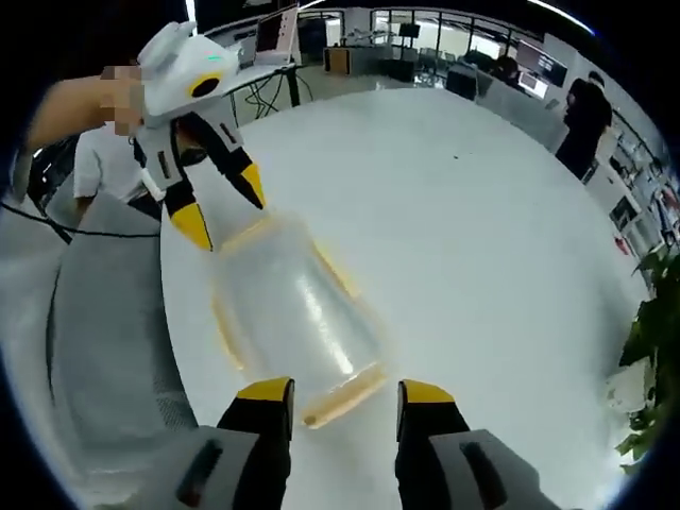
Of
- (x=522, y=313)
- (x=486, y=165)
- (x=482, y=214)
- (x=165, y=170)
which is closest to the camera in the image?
(x=165, y=170)

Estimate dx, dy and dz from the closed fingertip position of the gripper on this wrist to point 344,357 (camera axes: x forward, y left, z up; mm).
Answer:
(86, 8, -31)

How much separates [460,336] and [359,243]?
0.541 ft

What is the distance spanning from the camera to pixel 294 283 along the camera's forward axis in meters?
0.258

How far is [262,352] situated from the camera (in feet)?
0.719

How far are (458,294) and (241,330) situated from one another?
25.5 centimetres

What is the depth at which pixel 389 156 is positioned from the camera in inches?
14.85

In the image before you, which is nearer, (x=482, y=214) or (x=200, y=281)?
(x=200, y=281)

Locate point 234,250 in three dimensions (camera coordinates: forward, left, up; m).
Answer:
(0.287, 0.149, 0.030)

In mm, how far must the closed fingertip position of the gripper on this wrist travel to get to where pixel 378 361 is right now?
93

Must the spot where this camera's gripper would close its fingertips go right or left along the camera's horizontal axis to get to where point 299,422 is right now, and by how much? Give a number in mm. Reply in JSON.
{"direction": "left", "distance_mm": 53}

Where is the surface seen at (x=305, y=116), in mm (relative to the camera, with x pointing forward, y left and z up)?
(505, 98, 430)

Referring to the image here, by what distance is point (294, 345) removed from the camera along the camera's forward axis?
22.2 centimetres

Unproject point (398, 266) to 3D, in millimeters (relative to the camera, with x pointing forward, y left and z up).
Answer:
(262, -69, 7)

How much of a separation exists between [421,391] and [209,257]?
309 mm

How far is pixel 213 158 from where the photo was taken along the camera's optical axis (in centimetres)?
18.2

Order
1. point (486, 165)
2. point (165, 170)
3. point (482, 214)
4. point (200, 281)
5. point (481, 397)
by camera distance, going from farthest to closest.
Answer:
point (486, 165), point (482, 214), point (200, 281), point (481, 397), point (165, 170)

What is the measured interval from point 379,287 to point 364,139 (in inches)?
13.36

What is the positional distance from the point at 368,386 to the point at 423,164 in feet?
1.236

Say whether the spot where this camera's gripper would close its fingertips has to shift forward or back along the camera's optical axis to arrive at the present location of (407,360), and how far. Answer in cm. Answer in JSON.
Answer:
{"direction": "forward", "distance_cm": 8.1}

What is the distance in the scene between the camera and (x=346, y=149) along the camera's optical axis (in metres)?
0.395

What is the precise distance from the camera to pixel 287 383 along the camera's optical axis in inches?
4.07

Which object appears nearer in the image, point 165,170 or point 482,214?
point 165,170

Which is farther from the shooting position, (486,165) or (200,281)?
(486,165)

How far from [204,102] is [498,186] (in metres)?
0.484

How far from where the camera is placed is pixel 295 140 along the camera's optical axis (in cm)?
42.9

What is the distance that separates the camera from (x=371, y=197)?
0.322 meters
